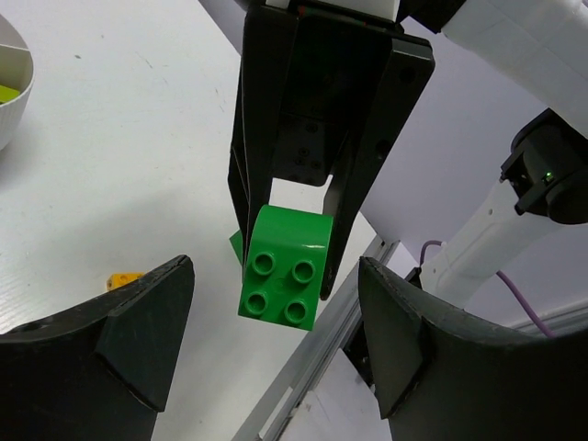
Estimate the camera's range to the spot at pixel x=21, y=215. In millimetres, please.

roughly 328 mm

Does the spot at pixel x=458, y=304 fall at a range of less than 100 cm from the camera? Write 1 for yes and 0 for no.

1

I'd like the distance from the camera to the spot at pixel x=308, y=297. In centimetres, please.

roughly 14.4 cm

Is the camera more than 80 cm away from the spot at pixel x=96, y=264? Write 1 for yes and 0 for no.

0

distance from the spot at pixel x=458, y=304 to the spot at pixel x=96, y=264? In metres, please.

roughly 0.437 m

